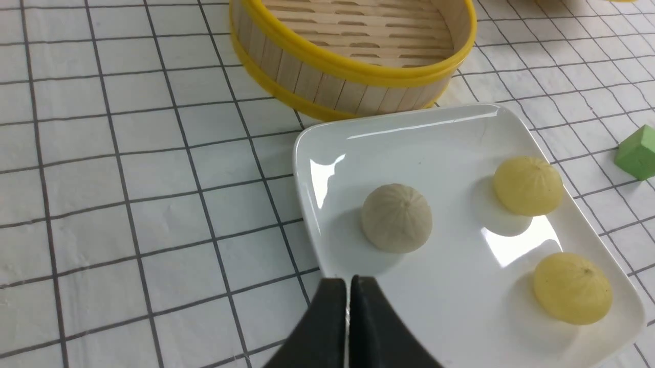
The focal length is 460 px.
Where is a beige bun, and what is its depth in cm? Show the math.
Pixel: (397, 218)
Opposite edges: (360, 218), (432, 218)
Span in the image = 432 - 360 = 72 px
Actual span ≈ 5.0 cm
Distance from the camera = focal length * actual span / span in the image = 460 * 5.0 / 72 = 31.9 cm
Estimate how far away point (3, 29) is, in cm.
36.0
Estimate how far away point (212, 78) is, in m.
0.39
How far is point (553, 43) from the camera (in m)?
0.56
